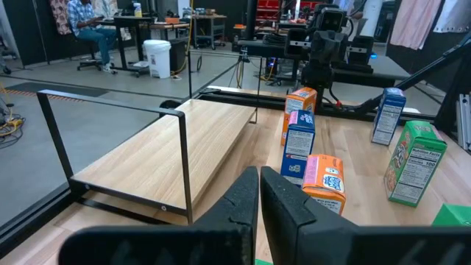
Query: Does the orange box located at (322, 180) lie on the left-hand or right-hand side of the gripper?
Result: right
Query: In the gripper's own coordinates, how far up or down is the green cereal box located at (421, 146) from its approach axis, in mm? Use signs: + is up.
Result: -80
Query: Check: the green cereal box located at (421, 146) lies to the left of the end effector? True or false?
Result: false
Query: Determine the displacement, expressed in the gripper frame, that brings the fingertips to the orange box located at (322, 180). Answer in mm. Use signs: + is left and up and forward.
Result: [-76, -71, 115]
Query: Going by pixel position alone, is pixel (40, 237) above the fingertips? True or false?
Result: false
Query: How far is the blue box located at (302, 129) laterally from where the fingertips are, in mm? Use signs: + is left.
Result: -88
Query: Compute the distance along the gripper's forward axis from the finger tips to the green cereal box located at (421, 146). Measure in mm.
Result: 224
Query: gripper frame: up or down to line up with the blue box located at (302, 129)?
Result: down
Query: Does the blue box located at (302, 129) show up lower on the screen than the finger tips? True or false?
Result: false
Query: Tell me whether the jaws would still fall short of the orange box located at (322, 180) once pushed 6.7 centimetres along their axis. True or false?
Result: true
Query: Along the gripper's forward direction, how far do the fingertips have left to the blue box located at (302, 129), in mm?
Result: 250
